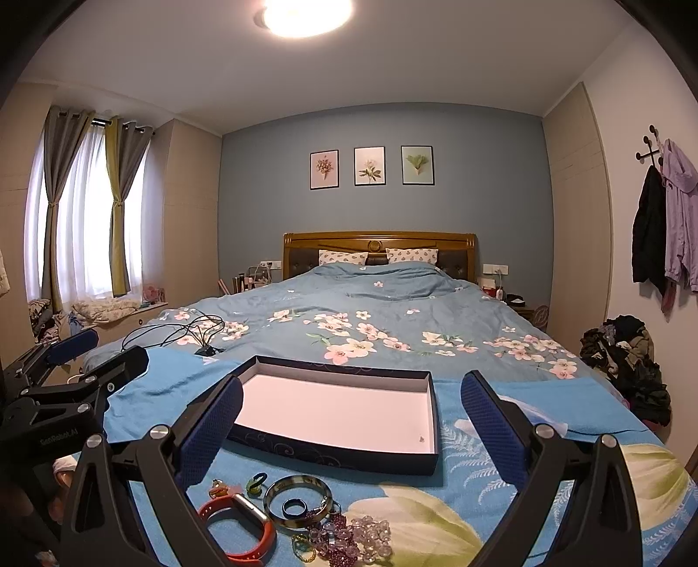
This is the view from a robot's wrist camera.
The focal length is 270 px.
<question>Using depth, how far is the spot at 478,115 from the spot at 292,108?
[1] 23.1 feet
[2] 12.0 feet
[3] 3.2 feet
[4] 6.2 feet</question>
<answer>[4] 6.2 feet</answer>
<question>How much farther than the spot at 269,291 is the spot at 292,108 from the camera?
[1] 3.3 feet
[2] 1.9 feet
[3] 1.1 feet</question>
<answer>[2] 1.9 feet</answer>
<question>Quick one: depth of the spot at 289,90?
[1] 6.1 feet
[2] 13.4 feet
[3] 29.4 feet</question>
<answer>[1] 6.1 feet</answer>
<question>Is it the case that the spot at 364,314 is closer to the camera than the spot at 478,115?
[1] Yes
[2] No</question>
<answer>[1] Yes</answer>
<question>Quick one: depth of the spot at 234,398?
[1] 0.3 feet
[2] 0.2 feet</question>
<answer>[1] 0.3 feet</answer>
